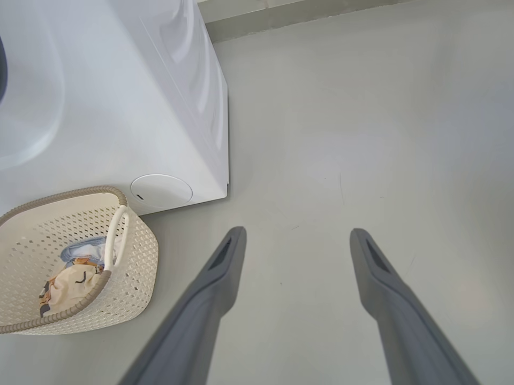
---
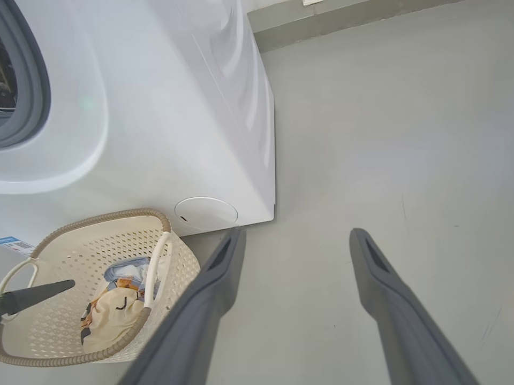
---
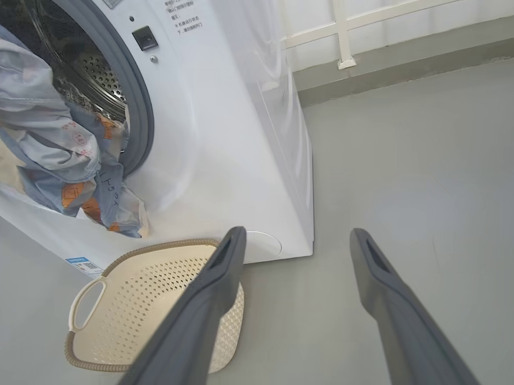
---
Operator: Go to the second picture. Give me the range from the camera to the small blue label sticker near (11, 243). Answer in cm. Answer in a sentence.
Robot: The camera sees the small blue label sticker near (11, 243) at a depth of 58.2 centimeters.
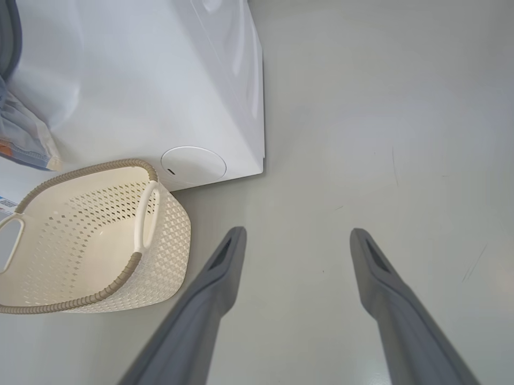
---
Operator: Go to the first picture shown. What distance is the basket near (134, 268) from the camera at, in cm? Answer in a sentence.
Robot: The basket near (134, 268) lies at roughly 44.3 centimeters from the camera.
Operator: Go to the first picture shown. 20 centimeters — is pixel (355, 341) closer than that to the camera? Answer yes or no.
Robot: no
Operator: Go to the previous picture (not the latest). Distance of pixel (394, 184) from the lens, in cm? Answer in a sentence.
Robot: Pixel (394, 184) appears at a camera distance of 60.2 centimeters.
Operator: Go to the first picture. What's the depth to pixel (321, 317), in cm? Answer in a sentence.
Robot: Seen from the camera, pixel (321, 317) lies at a depth of 38.8 centimeters.
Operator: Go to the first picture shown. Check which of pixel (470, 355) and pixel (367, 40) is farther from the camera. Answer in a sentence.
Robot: When pixel (470, 355) and pixel (367, 40) are compared by camera distance, the farther is pixel (367, 40).
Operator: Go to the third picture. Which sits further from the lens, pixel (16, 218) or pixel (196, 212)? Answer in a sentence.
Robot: Of pixel (196, 212) and pixel (16, 218), the one sitting further away is pixel (16, 218).
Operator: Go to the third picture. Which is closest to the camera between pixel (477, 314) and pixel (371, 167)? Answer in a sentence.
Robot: Between pixel (477, 314) and pixel (371, 167), the one closer to the camera is pixel (477, 314).
